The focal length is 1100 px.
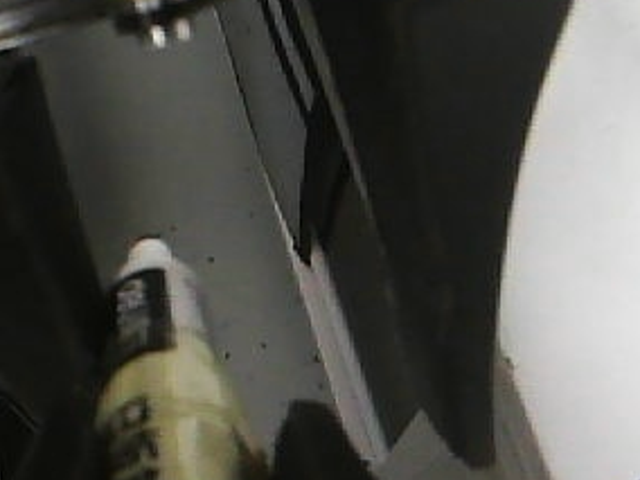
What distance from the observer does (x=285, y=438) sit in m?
0.105

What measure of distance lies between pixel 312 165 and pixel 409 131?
43.9 cm

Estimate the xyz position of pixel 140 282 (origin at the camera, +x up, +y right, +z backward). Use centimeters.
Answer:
(-0.6, -2.4, -14.5)

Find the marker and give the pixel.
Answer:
(167, 442)

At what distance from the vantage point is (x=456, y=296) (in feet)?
0.530

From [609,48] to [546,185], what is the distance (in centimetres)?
3.5

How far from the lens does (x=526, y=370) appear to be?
27.2cm

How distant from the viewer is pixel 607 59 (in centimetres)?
26.8

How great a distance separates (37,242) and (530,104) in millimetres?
69

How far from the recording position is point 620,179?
0.262 meters

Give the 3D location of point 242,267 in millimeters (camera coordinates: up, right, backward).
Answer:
(-30, -86, -1217)

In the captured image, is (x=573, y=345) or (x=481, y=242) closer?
(x=481, y=242)

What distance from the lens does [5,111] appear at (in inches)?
5.18

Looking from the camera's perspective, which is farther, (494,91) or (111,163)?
(111,163)

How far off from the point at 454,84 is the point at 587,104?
0.420ft

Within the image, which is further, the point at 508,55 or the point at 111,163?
the point at 111,163

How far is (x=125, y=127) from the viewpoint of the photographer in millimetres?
1311

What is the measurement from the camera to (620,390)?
259 mm
